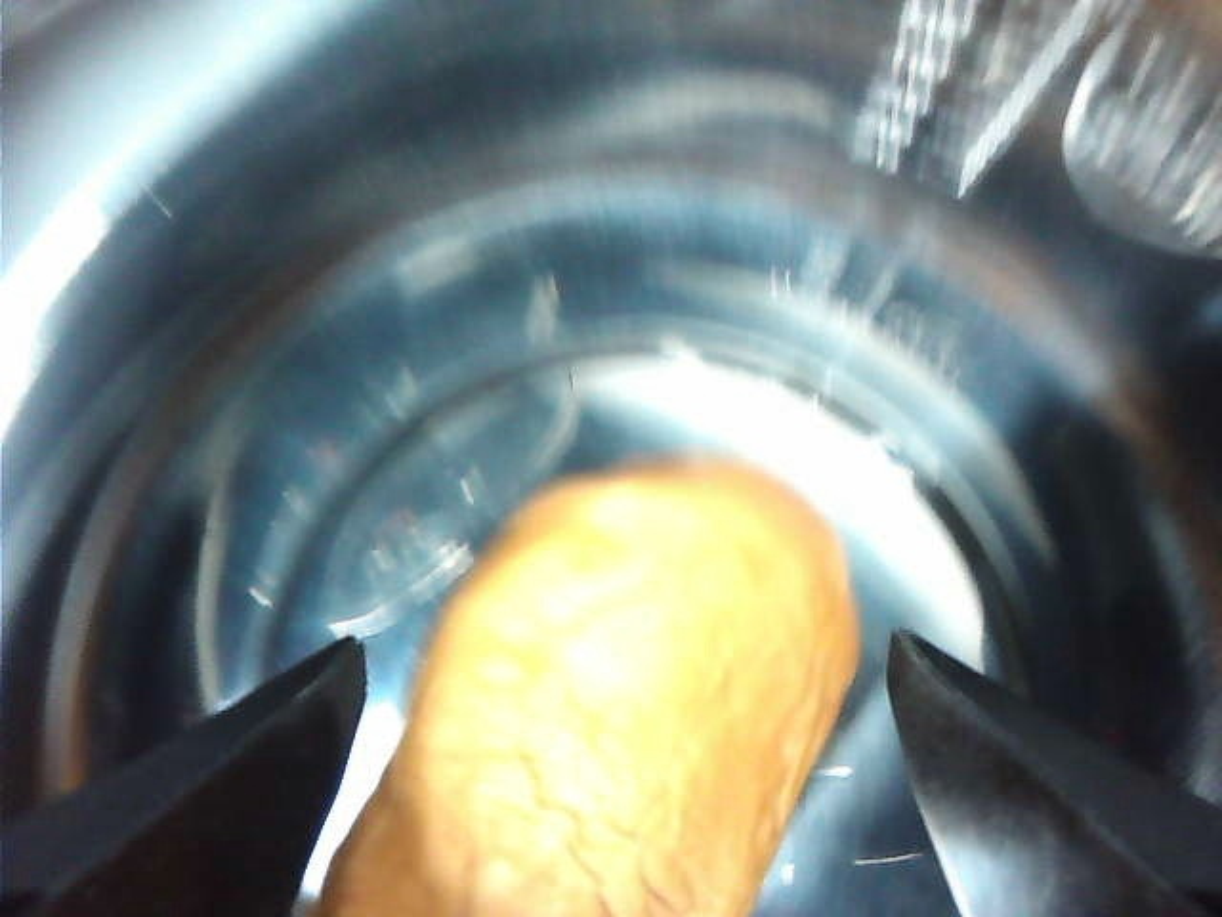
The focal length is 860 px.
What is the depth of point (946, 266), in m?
0.13
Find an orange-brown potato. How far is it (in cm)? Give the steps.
Pixel: (631, 709)
Edge pixels: (430, 646), (794, 805)
Apparent span = sqrt((794 - 430)^2 + (805 - 646)^2) = 397 px
Real span ≈ 4.2 cm
Depth = focal length * real span / apparent span = 860 * 4.2 / 397 = 9.1 cm
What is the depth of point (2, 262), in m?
0.11
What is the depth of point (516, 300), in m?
0.15
